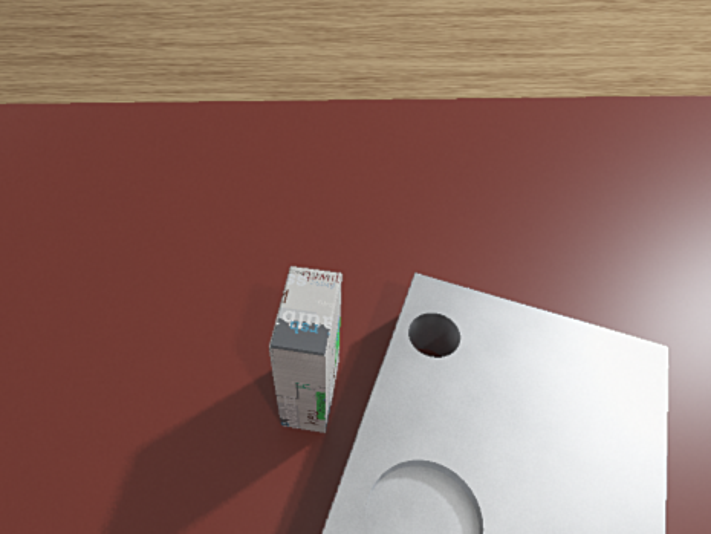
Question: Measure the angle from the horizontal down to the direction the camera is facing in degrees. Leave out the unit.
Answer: 52

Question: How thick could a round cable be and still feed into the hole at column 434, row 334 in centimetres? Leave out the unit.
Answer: 2.4

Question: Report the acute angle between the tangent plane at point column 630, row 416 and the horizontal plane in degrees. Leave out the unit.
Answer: 0

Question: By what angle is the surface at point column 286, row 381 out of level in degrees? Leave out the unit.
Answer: 90

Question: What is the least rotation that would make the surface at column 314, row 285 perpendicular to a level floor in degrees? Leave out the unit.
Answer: 90

